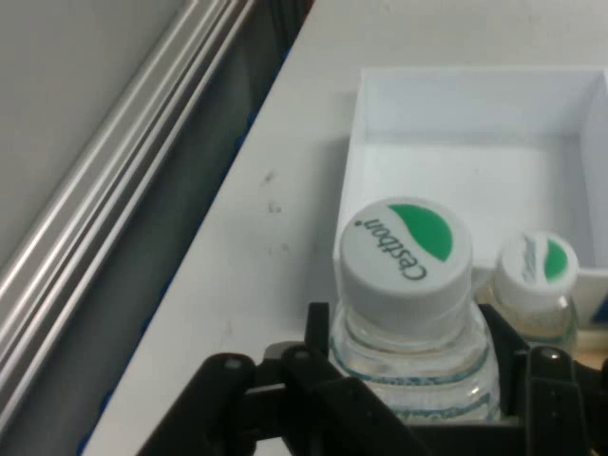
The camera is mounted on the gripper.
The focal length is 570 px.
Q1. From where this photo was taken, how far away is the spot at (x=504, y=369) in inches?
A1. 5.9 in.

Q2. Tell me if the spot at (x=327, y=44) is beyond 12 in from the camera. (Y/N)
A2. Y.

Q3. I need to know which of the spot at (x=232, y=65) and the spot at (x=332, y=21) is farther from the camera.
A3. The spot at (x=232, y=65).

